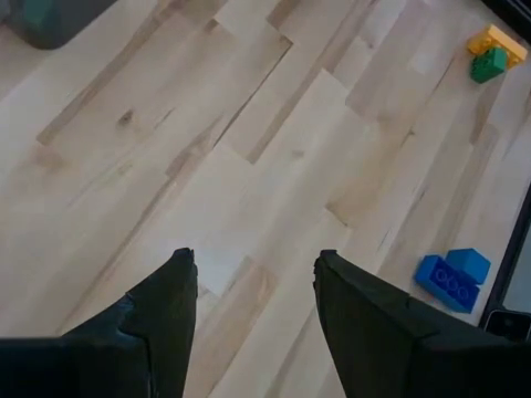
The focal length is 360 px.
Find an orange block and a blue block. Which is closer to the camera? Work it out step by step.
Orange block: pixel (490, 39), depth ≈ 46.6 cm
Blue block: pixel (450, 285), depth ≈ 38.2 cm
Compare the depths: 38.2 < 46.6
Closer to the camera: blue block
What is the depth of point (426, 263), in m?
0.390
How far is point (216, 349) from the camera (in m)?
0.326
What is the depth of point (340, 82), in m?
0.422
